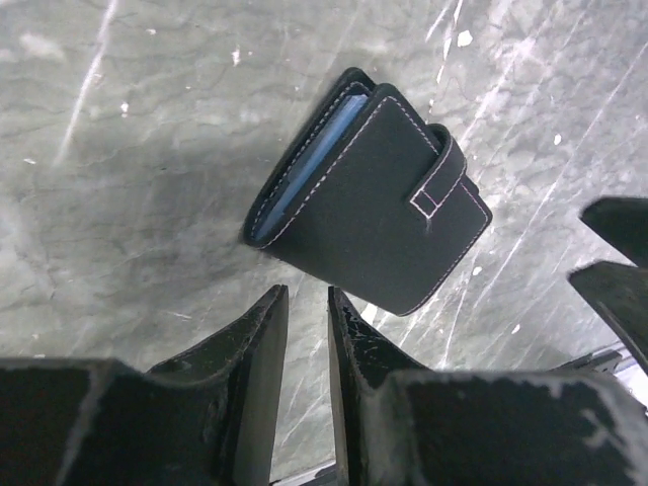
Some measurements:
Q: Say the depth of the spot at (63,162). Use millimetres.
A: 114
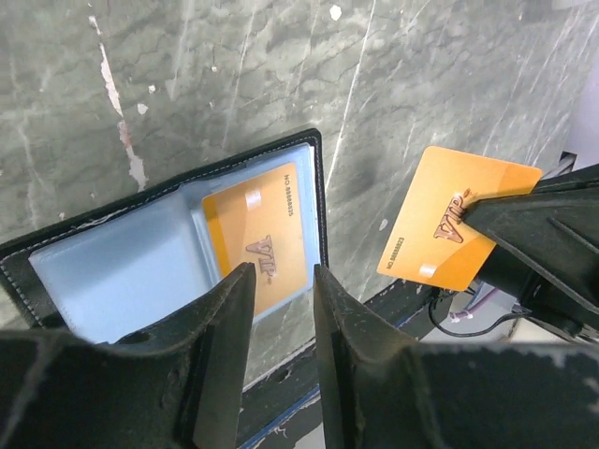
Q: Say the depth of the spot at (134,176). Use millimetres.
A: 154
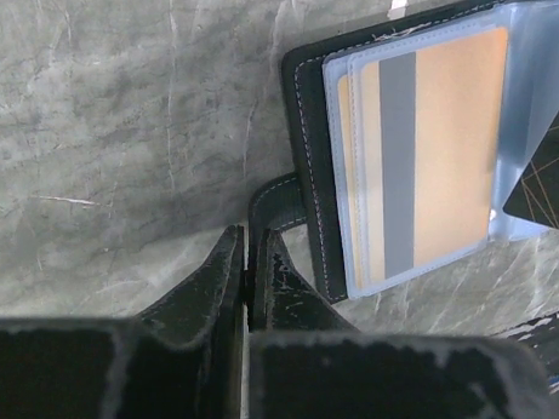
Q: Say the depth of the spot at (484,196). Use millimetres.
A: 180
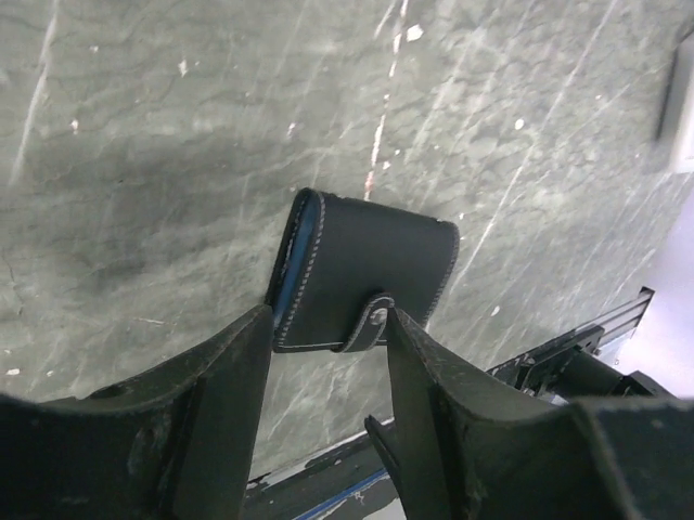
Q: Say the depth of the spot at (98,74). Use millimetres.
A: 126
